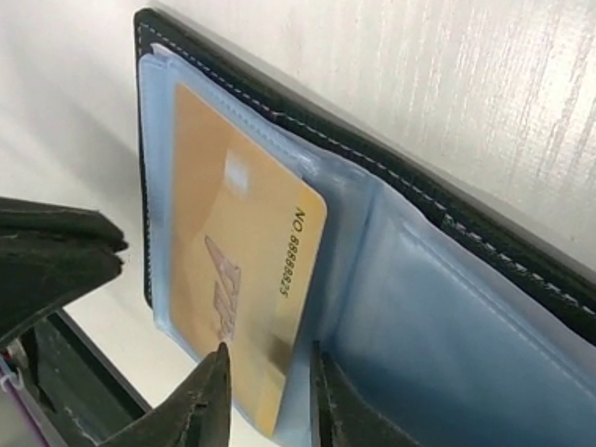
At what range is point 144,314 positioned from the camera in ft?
0.78

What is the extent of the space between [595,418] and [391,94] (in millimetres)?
64

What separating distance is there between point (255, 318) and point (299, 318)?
1.9cm

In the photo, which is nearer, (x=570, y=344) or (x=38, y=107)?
(x=570, y=344)

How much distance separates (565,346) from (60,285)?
0.413 feet

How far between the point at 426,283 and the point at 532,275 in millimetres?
20

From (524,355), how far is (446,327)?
15mm

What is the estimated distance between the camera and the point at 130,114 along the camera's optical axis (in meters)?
0.19

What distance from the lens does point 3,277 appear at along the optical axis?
0.15m

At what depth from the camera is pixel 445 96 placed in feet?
0.34

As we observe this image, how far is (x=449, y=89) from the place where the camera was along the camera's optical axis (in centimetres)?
10.4

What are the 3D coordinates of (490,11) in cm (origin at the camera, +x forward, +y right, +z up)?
(9.5, 2.9, 3.1)

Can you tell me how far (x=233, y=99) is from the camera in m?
0.13

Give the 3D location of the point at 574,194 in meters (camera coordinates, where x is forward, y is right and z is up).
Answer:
(0.093, 0.042, 0.004)

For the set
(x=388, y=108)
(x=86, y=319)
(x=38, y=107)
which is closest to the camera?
(x=388, y=108)

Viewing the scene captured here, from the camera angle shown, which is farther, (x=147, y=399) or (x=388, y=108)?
(x=147, y=399)

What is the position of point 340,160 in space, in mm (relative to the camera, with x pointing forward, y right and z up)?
(118, 8, 12)

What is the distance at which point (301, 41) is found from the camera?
126mm

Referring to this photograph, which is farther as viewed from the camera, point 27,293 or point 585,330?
point 27,293

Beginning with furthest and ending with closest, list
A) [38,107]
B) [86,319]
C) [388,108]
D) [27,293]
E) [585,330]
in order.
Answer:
1. [86,319]
2. [38,107]
3. [27,293]
4. [388,108]
5. [585,330]

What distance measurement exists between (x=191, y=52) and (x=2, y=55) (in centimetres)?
15.2

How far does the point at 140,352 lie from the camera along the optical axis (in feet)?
0.85

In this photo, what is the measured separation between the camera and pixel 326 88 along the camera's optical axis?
125mm
